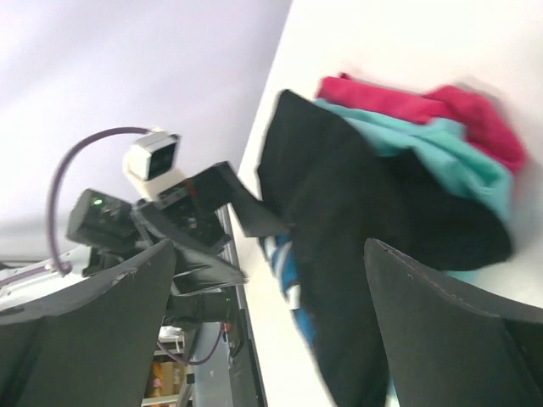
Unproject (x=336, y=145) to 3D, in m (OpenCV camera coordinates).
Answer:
(0.055, -0.050, 0.272)

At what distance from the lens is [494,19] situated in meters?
0.238

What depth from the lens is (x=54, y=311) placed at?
0.240 ft

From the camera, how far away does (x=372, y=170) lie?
8.77 inches

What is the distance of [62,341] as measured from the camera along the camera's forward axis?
0.071m

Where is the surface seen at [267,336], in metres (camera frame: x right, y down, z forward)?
(-0.004, 0.214, 0.539)

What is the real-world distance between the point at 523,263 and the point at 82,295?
24.1cm

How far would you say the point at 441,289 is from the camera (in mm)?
89

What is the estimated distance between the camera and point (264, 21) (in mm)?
652

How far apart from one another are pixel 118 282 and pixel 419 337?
9.0 cm

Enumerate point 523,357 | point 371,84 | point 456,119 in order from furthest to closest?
point 371,84, point 456,119, point 523,357

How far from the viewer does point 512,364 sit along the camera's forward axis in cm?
5.9

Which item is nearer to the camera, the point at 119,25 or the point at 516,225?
the point at 516,225

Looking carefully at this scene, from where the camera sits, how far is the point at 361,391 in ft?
0.735

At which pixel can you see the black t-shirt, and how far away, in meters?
[365, 229], 0.217 meters

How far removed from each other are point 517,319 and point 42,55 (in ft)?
2.447

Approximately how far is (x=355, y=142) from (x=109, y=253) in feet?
1.132
